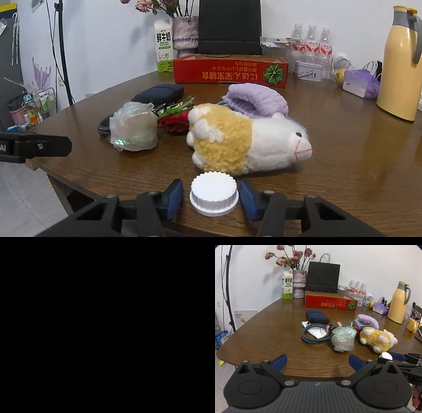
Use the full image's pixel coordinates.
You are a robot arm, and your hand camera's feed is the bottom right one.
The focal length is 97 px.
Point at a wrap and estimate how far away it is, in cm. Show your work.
Position in the image: (343, 339)
Edge pixels: (344, 326), (344, 351)
Size in the image = 351 - 326 = 25 px
Physical size ~ 5.8 cm
Depth = focal length * physical size / size in the image = 97 * 5.8 / 25 = 22.5 cm
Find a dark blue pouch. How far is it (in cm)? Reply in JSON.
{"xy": [317, 318], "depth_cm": 32.2}
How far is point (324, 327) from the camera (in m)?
0.30
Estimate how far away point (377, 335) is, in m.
0.23
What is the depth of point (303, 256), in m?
0.67
